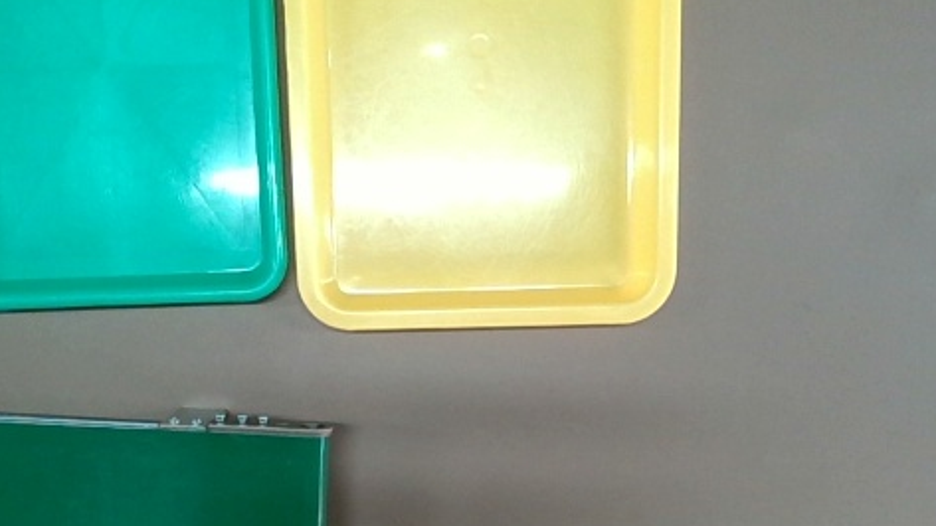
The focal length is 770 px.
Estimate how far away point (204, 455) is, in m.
0.51
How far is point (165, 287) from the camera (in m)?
0.54
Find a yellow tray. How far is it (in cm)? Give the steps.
Position in the image: (485, 46)
Edge pixels: (291, 114), (677, 114)
Apparent size = 677 − 291 = 386 px
Real size ≈ 26.4 cm
Distance from the camera = focal length × real size / apparent size = 770 × 26.4 / 386 = 52.7 cm
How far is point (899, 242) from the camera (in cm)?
55.4
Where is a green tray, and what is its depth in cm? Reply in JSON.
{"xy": [93, 36], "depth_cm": 54.1}
